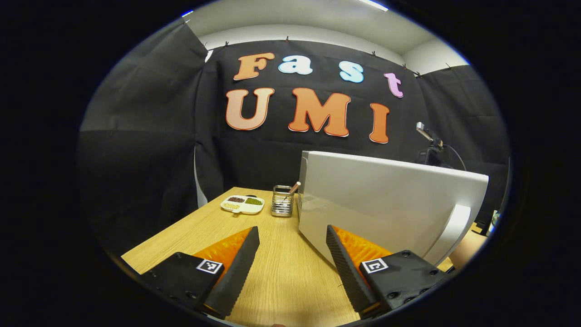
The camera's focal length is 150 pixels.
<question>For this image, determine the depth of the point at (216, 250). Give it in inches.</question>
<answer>Roughly 3.5 in.</answer>
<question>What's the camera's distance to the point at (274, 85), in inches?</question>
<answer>The camera is 31.1 in from the point at (274, 85).</answer>
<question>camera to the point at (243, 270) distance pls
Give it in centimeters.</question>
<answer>Around 7.9 cm.</answer>
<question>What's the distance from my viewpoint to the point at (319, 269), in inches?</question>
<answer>Roughly 9.0 in.</answer>
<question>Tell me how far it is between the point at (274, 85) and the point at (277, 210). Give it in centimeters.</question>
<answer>roughly 82.2 cm</answer>
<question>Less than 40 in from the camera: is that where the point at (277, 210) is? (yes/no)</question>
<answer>Yes</answer>
